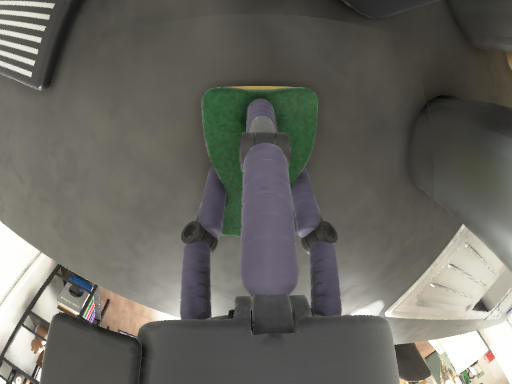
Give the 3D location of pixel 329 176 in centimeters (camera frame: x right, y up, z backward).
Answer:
(6.1, 1.3, -18.1)

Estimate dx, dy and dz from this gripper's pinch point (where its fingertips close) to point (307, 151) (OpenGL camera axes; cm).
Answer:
(2.8, 0.8, 0.3)

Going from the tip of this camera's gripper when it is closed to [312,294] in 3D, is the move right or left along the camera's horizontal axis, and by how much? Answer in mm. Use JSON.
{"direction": "right", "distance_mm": 23}

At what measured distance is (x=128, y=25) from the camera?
11.7 cm

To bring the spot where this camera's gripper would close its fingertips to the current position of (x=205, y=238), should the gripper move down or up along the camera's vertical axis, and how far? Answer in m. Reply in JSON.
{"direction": "down", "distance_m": 0.039}

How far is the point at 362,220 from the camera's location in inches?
8.01

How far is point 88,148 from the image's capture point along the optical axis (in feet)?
0.509

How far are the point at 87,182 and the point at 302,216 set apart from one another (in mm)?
187

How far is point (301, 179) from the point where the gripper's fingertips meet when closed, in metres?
0.027

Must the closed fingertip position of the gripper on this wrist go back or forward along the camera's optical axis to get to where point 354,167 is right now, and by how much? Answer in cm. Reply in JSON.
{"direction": "forward", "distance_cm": 4.8}

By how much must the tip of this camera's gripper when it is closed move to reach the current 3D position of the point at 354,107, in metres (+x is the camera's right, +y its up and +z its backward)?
(0.074, 0.050, -0.026)

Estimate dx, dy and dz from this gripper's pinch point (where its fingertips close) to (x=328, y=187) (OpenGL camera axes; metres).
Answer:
(0.059, -0.011, -0.055)

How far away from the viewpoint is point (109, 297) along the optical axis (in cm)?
149.7

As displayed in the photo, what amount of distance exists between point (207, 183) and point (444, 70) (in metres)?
0.234

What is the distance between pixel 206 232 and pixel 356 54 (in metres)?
0.162

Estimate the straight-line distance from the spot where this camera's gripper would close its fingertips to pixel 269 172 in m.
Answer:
0.070

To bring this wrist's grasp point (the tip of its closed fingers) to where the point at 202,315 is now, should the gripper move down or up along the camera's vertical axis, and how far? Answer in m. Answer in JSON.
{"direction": "down", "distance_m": 0.066}

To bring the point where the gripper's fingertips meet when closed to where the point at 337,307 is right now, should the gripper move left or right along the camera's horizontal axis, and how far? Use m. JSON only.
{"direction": "right", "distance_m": 0.033}

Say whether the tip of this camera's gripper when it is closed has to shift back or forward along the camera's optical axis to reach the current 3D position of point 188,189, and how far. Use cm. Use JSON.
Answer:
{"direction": "forward", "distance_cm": 4.8}

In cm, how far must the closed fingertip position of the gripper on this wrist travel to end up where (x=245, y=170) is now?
6.5
